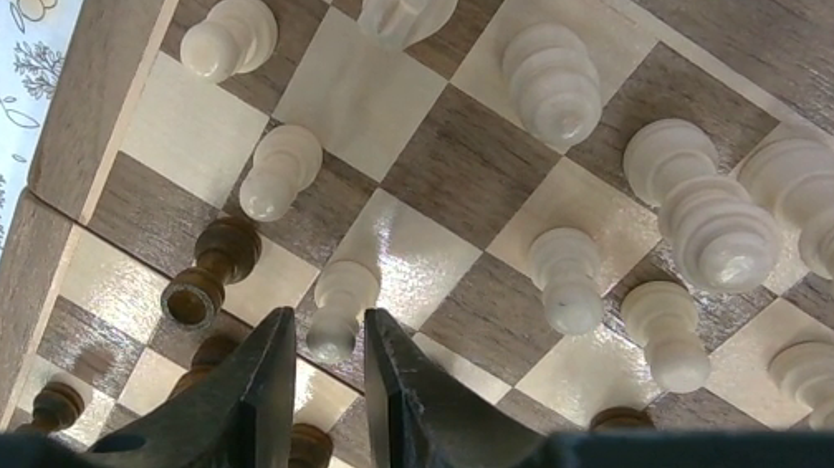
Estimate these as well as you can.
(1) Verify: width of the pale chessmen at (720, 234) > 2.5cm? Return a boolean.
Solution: false
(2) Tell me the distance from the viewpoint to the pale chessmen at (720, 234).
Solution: 9.9cm
